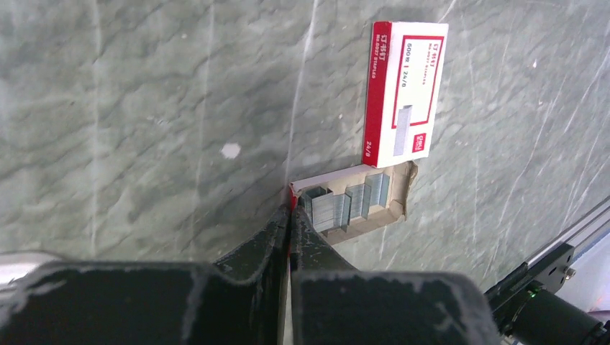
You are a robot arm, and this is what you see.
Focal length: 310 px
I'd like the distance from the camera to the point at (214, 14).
~11.0 centimeters
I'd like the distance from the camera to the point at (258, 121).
~13.1 centimeters
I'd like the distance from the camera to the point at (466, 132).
~20.3 centimeters
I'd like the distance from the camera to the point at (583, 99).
~27.2 centimeters
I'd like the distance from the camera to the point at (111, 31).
~9.7 centimeters
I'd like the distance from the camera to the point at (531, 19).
~19.9 centimeters
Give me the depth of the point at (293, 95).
~13.4 centimeters
